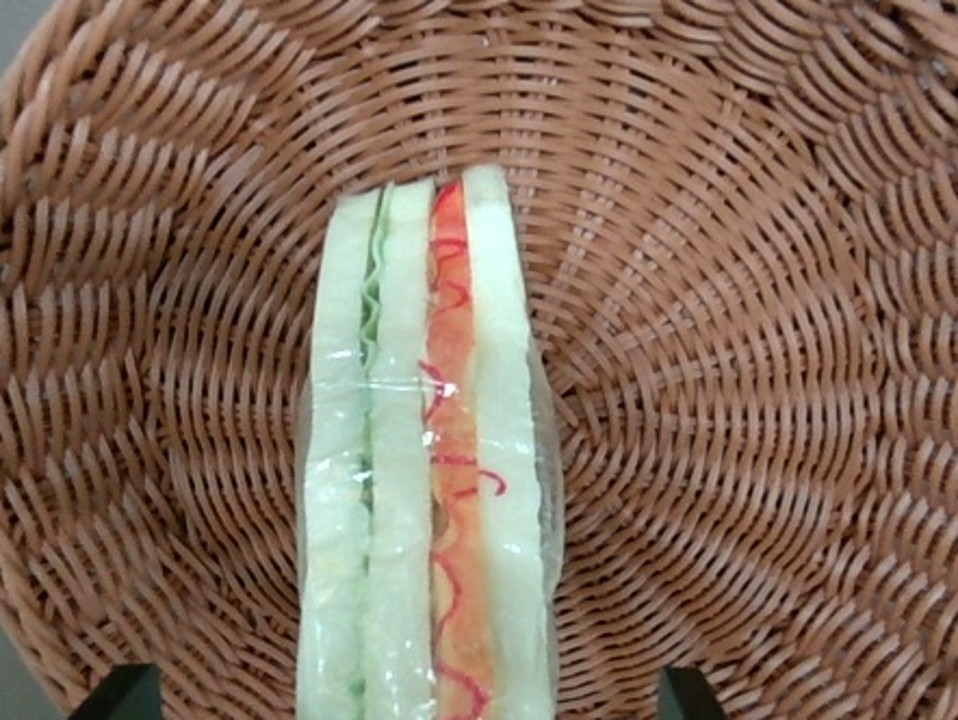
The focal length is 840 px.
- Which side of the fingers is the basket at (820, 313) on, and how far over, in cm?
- 10.9 cm right
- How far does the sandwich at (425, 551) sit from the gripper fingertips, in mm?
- ~25 mm
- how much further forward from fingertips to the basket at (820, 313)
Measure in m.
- ~0.084 m
